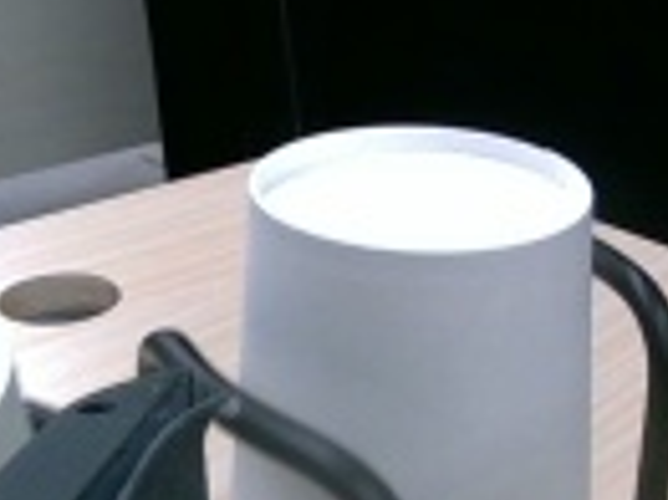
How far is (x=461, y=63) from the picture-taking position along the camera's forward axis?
143.3 cm

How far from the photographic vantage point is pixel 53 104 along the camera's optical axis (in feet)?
5.867

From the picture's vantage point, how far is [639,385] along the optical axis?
16.49 inches

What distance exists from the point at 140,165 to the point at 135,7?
0.816ft

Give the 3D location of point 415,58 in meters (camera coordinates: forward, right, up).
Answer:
(1.491, 0.112, 0.249)

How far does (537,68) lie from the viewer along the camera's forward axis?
134.3 centimetres

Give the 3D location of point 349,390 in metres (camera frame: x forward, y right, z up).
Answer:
(0.164, 0.003, -0.021)

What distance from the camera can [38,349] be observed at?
0.443 metres

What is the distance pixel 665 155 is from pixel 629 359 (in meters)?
0.852

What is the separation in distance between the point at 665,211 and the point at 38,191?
3.281 ft

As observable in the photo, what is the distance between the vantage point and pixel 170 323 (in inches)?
18.27

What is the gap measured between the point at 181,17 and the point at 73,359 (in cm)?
113.2

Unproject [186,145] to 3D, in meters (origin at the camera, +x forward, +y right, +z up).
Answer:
(1.583, -0.197, 0.139)

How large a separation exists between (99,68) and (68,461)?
1.798m

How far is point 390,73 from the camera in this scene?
1.534 metres

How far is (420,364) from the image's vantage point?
160 mm

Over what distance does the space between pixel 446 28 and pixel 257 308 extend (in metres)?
1.304

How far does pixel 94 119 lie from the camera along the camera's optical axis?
1.848 meters
